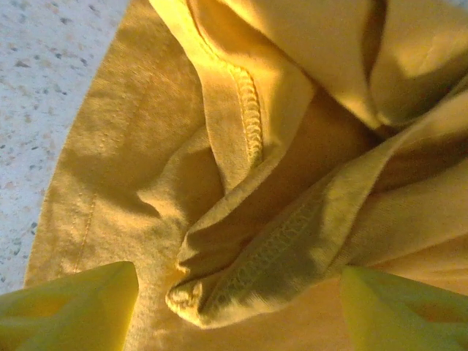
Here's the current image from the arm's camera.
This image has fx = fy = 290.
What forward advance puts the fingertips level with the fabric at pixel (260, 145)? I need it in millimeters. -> 31
